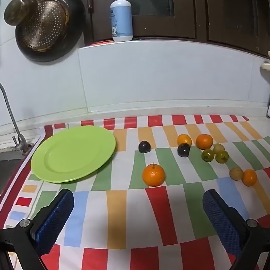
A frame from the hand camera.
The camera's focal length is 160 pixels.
What's the z-distance of the faucet near 9,110 from the camera in mm? Tell me briefly.
Answer:
Roughly 339 millimetres from the viewpoint.
What's the camera depth reading for the point at 225,154 in mm? Tell me briefly.
Answer:
The depth is 290 millimetres.
Can you tell if the orange near 249,177 is more than 400 millimetres away from the camera?
Answer:
no
I need the depth offset of the point at 116,44 relative to the point at 142,165, please. Answer in mm. Tell me briefly.
Answer:
Looks like 58 millimetres.
What's the distance from my viewpoint to the point at 216,185 in mm? Tell me briefly.
Answer:
The point at 216,185 sits about 252 millimetres away.
Taking depth into account, what's the distance between the point at 219,142 and the faucet near 9,110 in mm? Tell me briefly.
Answer:
approx 593 millimetres
